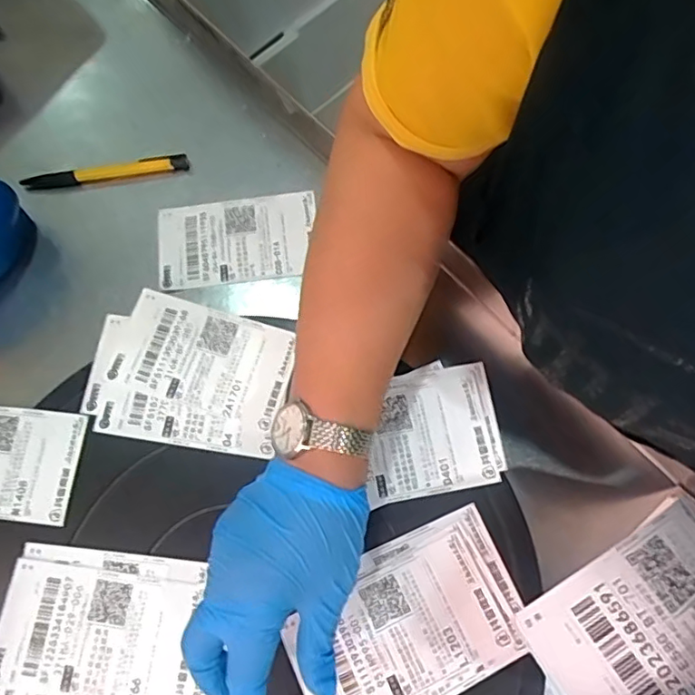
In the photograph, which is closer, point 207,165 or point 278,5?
point 207,165

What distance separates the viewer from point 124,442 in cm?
40.2

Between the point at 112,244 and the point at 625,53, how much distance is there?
0.426 metres

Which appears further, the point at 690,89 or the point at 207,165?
the point at 207,165

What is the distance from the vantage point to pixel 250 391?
408 mm

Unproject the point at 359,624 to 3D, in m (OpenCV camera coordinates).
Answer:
(0.008, 0.176, 0.359)

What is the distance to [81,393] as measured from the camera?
1.363ft

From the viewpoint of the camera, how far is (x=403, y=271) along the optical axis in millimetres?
320

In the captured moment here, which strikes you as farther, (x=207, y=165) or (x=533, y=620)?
(x=207, y=165)

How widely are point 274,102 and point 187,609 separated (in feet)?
1.320

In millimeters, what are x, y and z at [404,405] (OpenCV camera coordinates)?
(40, 40, 397)

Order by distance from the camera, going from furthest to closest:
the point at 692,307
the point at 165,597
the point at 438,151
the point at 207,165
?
the point at 207,165
the point at 165,597
the point at 438,151
the point at 692,307

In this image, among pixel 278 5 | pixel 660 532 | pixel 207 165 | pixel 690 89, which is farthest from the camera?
pixel 278 5

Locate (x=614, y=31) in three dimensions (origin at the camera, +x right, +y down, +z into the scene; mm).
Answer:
(84, -99, 177)

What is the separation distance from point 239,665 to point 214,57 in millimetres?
494

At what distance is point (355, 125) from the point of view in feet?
1.051

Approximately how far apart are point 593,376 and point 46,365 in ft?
1.422

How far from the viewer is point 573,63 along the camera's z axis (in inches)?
7.69

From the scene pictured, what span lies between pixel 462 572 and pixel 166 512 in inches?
7.95

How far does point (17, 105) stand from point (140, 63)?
14.0 cm

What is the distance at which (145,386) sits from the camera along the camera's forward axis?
41.3cm

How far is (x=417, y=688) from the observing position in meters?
0.349

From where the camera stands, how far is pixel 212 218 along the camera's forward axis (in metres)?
0.476
